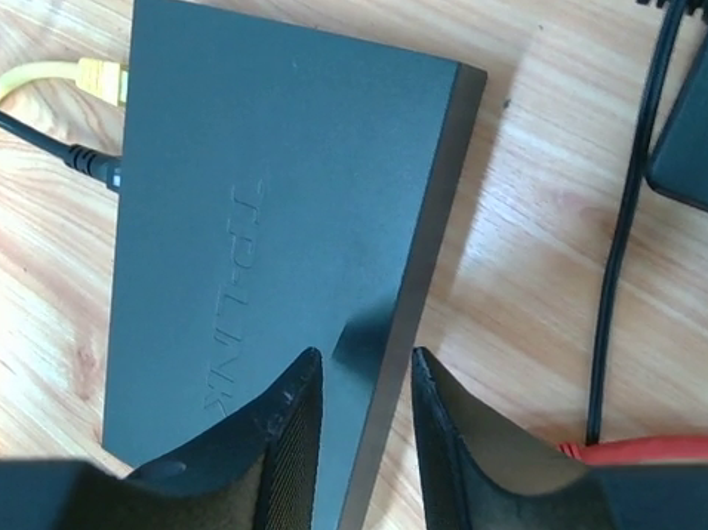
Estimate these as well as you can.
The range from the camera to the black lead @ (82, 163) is 199 millimetres.
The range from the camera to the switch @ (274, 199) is 154 millimetres.
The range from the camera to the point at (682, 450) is 136 millimetres.
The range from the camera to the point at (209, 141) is 160 millimetres.
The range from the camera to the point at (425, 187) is 134 millimetres.
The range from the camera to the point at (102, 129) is 215 millimetres.
